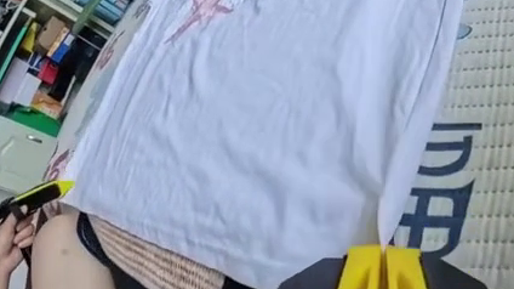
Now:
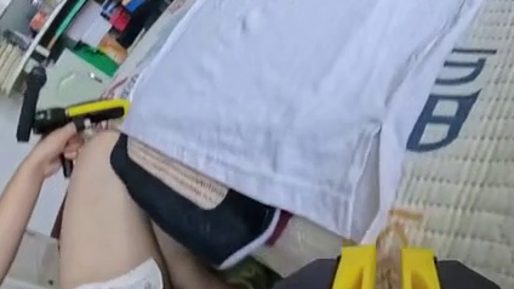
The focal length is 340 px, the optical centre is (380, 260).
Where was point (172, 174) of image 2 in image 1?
[152, 270]
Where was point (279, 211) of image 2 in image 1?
out of view
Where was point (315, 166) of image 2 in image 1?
hidden
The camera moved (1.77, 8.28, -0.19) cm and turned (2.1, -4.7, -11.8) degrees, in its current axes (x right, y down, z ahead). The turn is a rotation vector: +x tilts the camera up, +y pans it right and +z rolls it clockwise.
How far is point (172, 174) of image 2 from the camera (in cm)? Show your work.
In image 1: (152, 270)
Lens distortion: too large to triangulate
Estimated depth ≈ 35.8 cm
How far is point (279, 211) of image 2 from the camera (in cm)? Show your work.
In image 1: out of view, so can't triangulate
Estimated depth ≈ 26.2 cm
